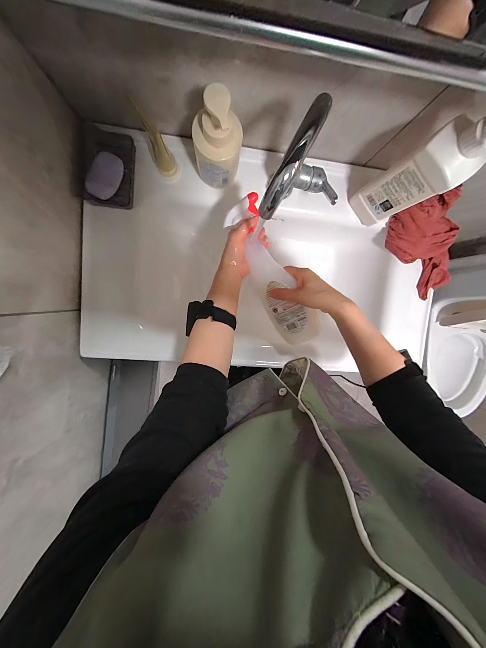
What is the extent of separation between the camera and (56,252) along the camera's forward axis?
0.42m

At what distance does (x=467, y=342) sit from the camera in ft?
3.67

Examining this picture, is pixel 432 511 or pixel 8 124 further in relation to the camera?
pixel 8 124

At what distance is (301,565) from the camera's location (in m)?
0.13

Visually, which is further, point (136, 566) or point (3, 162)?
point (3, 162)

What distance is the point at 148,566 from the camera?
127 millimetres

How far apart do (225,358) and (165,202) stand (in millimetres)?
361

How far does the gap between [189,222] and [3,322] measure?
40.3 cm

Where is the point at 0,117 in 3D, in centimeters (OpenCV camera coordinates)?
(-31.1, -26.4, 30.2)

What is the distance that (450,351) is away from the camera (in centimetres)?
115.1

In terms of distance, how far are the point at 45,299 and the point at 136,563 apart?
432 mm

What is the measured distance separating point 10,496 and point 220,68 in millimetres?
713

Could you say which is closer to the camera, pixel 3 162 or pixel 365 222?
pixel 3 162

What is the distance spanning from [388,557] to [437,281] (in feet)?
2.06

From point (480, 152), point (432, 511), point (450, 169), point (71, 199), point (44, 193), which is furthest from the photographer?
point (71, 199)

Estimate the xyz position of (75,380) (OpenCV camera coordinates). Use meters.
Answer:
(-0.364, 0.123, 0.511)

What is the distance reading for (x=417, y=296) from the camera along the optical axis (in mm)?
567

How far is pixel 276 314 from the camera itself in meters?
0.49

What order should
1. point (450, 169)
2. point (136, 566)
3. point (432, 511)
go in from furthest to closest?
point (450, 169)
point (432, 511)
point (136, 566)

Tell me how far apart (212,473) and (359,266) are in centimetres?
60.7

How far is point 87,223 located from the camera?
480 millimetres

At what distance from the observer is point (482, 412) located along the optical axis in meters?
1.28

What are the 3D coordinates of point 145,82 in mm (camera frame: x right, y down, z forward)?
(-154, -380, 372)
